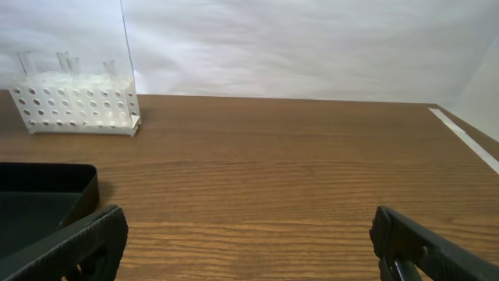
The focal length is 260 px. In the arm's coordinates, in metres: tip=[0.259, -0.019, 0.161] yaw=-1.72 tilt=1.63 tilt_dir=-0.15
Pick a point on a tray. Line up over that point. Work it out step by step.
Tray: at (43, 194)
Going straight down, the gripper lands: below the picture
Gap right in the picture ≈ -0.263 m
Gap up in the picture ≈ 0.155 m
Picture right, in the arm's axes = (cos(yaw), sin(yaw)) = (cos(-1.72), sin(-1.72)) = (-0.149, -0.989)
Picture up, in the arm's axes = (-sin(yaw), cos(yaw)) = (0.989, -0.149)
Move = gap right × picture right + gap up × picture up = -0.263 × (-0.149, -0.989) + 0.155 × (0.989, -0.149) = (0.192, 0.237) m
New position = tip + move = (0.259, -0.019) + (0.192, 0.237) = (0.451, 0.218) m
Distance to move = √(0.192² + 0.237²) = 0.305 m
Lined up to begin with (within 0.02 m)? 0.305 ≥ 0.02, so no
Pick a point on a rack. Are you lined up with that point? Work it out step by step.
Rack: at (78, 105)
Going straight down, the gripper lands: below the picture
Gap right in the picture ≈ -0.292 m
Gap up in the picture ≈ 0.297 m
Picture right, in the arm's axes = (cos(yaw), sin(yaw)) = (cos(-1.72), sin(-1.72)) = (-0.149, -0.989)
Picture up, in the arm's axes = (-sin(yaw), cos(yaw)) = (0.989, -0.149)
Move = gap right × picture right + gap up × picture up = -0.292 × (-0.149, -0.989) + 0.297 × (0.989, -0.149) = (0.337, 0.245) m
New position = tip + move = (0.259, -0.019) + (0.337, 0.245) = (0.596, 0.226) m
Distance to move = √(0.337² + 0.245²) = 0.417 m
Lined up (within 0.02 m)? 0.417 ≥ 0.02, so no
